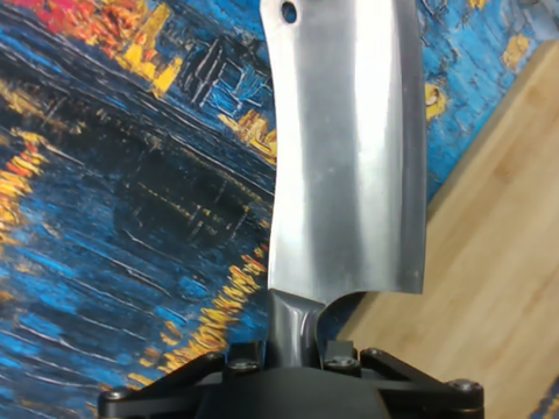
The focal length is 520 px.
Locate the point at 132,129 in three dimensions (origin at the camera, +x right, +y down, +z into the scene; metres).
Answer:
(-0.076, -0.041, 0.275)

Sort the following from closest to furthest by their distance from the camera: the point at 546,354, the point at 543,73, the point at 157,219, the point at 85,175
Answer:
the point at 85,175, the point at 157,219, the point at 543,73, the point at 546,354

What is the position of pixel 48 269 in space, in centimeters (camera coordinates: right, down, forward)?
(-12.1, 3.1, 28.4)

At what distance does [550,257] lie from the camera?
16.16 inches

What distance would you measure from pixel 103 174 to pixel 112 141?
1.8 centimetres

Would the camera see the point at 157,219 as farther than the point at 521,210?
No

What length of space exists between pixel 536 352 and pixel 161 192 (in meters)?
0.349

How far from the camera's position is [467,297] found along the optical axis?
15.31 inches

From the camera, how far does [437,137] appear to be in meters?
0.348

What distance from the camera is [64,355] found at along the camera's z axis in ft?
0.997

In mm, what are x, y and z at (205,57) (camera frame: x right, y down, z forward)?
(-38, -79, 276)

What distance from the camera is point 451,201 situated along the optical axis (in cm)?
35.4

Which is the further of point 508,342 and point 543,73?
point 508,342

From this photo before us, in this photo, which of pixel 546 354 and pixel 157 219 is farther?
pixel 546 354

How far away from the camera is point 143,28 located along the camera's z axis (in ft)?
0.854

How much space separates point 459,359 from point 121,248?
27.2 centimetres

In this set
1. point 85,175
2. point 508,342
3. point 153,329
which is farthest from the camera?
point 508,342

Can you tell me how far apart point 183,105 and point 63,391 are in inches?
7.03

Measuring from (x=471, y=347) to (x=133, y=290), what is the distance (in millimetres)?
264

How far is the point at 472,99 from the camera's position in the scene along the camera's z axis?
347 mm

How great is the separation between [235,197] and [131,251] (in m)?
0.066

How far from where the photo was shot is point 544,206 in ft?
1.273

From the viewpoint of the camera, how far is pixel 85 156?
10.69 inches
